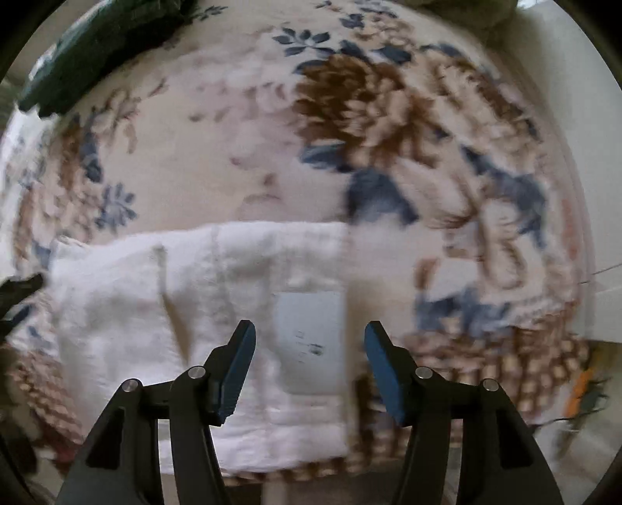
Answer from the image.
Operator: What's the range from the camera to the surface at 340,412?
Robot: 16.2 cm.
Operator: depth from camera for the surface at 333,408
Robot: 16.2 cm.
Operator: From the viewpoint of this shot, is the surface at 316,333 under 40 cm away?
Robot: Yes.
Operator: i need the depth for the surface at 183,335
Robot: 16.3 cm.
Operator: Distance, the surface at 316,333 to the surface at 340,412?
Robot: 7.3 cm.
